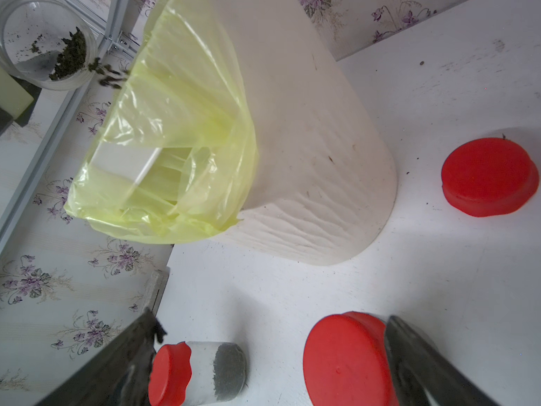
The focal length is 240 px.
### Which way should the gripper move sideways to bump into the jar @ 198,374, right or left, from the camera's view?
Left.

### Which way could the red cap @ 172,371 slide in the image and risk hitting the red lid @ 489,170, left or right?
Right.

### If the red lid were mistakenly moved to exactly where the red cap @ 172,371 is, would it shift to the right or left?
Left.

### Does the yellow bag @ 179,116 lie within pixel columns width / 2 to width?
No.

